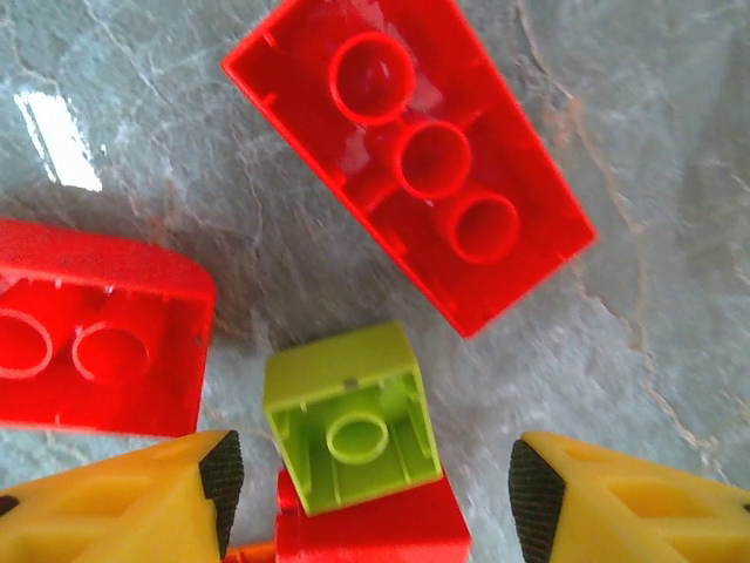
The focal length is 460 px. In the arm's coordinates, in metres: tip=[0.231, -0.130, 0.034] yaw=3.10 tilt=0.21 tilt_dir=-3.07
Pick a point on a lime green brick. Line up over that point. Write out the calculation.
Lime green brick: pixel (345, 401)
Spot straight below the gripper: (370, 435)
Error right in the picture ~ -0.004 m
Error up in the picture ~ 0.007 m
Picture right, in the arm's axes = (cos(yaw), sin(yaw)) = (cos(3.10), sin(3.10)) = (-0.999, 0.042)
Picture up, in the arm's axes = (-sin(yaw), cos(yaw)) = (-0.042, -0.999)
Move = error right * picture right + error up * picture up = -0.004 * (-0.999, 0.042) + 0.007 * (-0.042, -0.999) = (0.004, -0.007) m
New position = tip + move = (0.231, -0.130) + (0.004, -0.007) = (0.235, -0.137) m
Distance to move = sqrt(0.004**2 + (-0.007)**2) = 0.008 m
Lined up already (within 0.02 m)? 0.008 < 0.02, so yes
